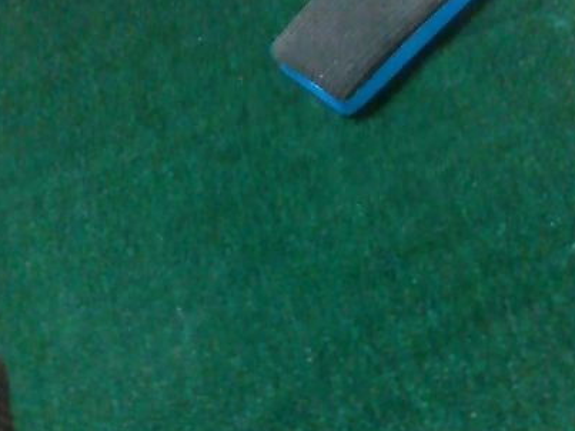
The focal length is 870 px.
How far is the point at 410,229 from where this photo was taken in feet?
1.286

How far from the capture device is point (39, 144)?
1.525 ft

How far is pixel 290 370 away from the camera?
37.5 cm

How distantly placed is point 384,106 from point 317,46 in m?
0.044

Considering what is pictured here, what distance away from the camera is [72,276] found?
422mm

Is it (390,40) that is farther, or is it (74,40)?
(74,40)

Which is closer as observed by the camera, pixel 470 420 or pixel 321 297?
pixel 470 420

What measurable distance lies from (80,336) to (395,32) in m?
0.205

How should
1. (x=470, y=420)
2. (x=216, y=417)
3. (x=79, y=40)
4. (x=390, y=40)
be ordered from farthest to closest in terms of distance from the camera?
(x=79, y=40) > (x=390, y=40) > (x=216, y=417) > (x=470, y=420)

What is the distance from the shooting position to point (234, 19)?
1.556ft

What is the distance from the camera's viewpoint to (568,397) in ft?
1.128

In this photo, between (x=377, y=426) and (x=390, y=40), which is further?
(x=390, y=40)

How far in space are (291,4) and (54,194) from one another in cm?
16.1

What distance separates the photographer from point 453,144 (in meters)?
0.406

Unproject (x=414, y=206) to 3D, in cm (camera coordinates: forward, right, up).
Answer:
(39.7, 5.8, 0.4)

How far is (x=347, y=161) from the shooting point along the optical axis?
41.5 cm

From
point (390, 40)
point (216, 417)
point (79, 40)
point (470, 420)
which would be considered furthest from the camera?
point (79, 40)

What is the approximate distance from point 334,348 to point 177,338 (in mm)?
72

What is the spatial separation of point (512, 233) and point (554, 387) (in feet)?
0.227

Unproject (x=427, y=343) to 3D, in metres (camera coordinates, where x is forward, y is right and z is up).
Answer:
(0.367, 0.059, -0.054)

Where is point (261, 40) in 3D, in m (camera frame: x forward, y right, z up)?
(0.463, -0.014, 0.094)

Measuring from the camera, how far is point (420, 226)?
391 millimetres

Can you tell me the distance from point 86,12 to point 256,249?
19.4 cm
